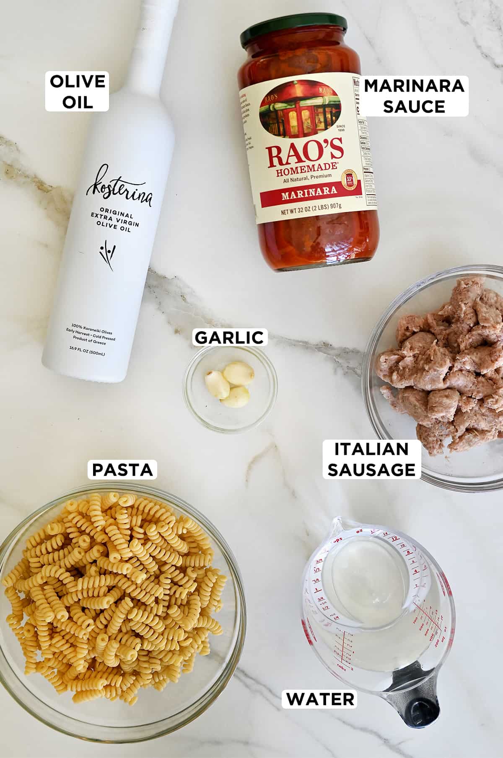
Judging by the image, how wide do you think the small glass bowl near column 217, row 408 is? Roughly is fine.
8cm

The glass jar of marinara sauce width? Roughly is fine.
9cm

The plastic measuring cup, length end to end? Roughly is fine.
17cm

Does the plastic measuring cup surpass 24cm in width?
No

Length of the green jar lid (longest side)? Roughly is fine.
7cm

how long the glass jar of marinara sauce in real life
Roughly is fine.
18cm

